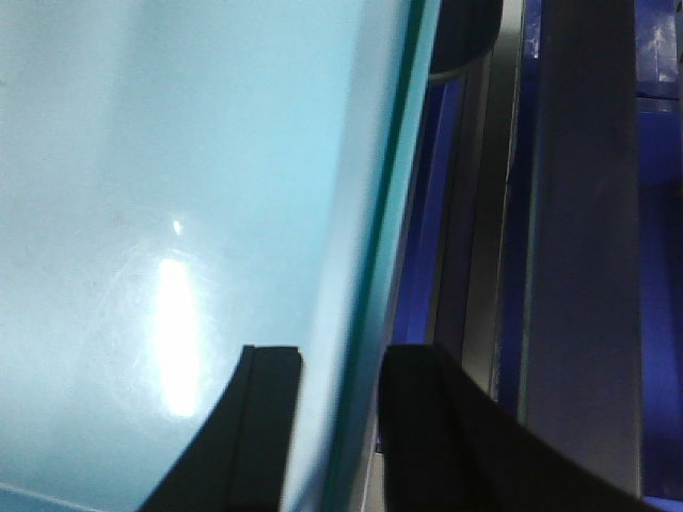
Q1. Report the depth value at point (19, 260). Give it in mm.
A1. That's 189 millimeters.

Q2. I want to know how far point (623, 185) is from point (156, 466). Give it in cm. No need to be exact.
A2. roughly 20 centimeters

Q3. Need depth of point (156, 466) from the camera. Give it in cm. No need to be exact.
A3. The camera is 17 centimeters from point (156, 466).

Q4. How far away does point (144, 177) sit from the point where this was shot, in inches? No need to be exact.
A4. It's 7 inches away.

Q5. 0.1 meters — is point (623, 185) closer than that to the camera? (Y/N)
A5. N

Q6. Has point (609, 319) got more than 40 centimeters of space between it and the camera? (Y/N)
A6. N

